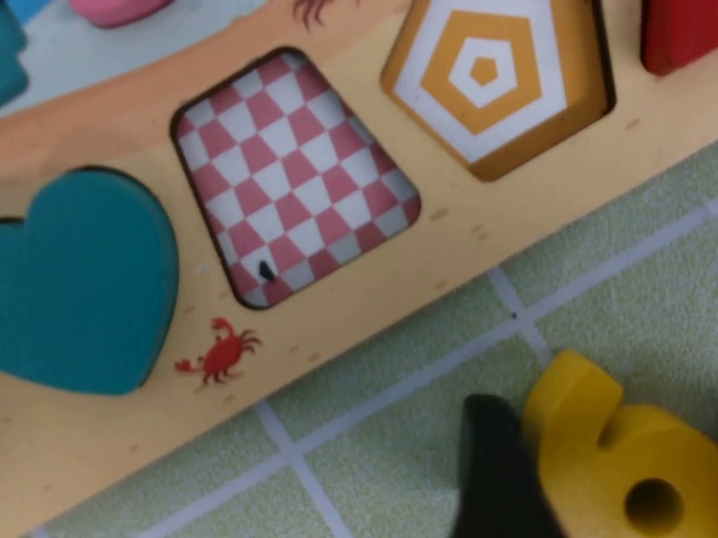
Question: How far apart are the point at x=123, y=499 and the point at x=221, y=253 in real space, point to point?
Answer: about 0.051 m

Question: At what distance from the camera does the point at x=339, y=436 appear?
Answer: about 0.125 m

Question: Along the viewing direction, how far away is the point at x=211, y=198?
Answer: about 0.114 m

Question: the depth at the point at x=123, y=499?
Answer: about 0.127 m

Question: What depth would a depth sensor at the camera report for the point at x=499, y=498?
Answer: about 0.081 m

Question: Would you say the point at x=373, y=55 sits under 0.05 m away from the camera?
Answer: no

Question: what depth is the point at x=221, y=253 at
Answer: about 0.113 m

